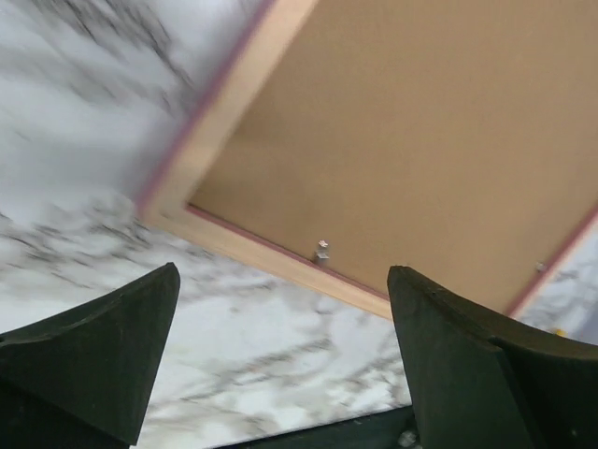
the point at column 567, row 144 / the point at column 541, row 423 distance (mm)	354
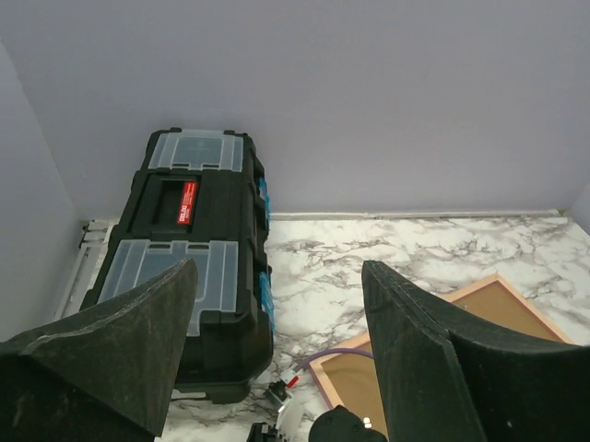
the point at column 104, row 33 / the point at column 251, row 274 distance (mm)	413
